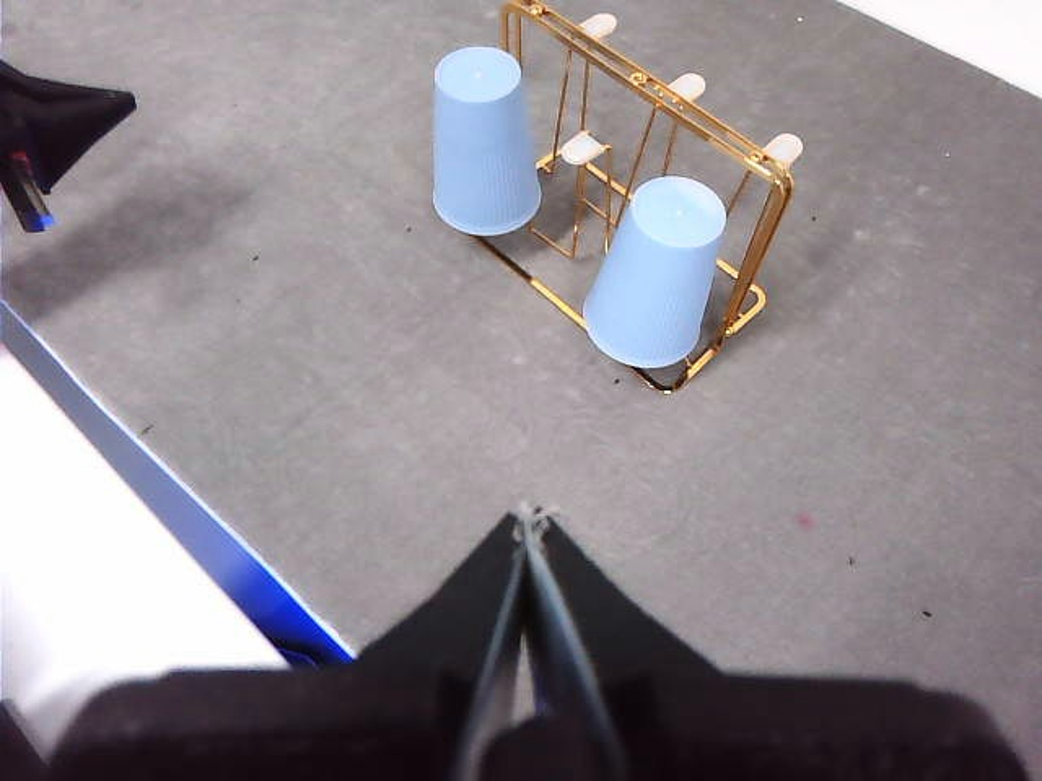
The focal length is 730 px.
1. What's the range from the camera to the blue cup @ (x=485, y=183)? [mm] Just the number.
492
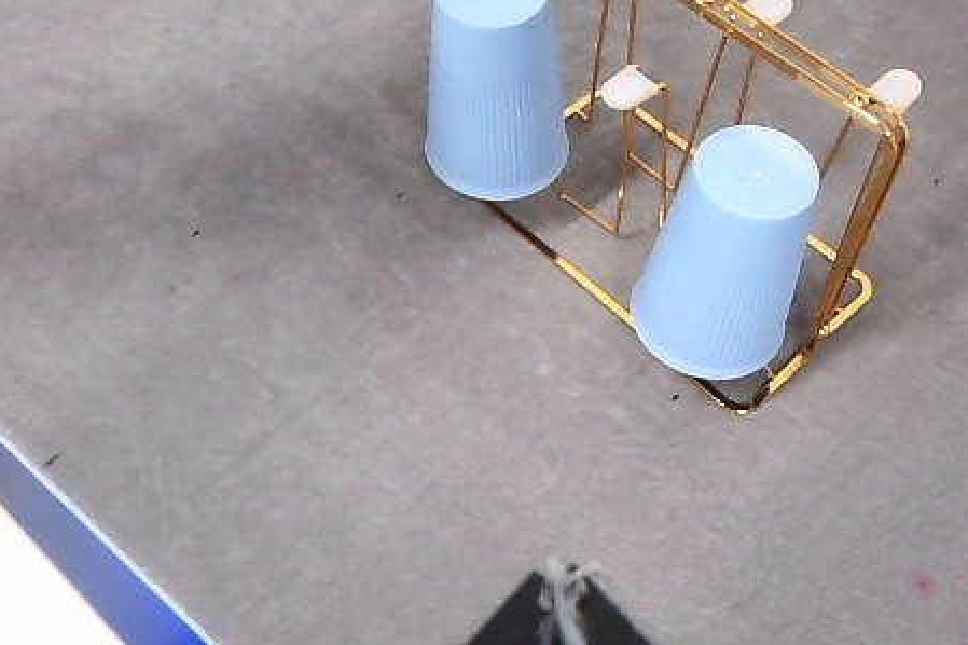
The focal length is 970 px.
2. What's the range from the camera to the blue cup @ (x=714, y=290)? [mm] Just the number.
446
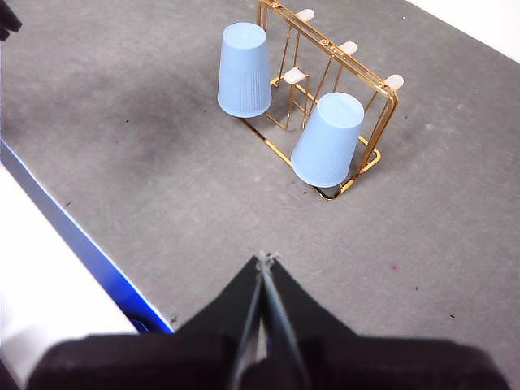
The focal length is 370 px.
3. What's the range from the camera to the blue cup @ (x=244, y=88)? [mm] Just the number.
490
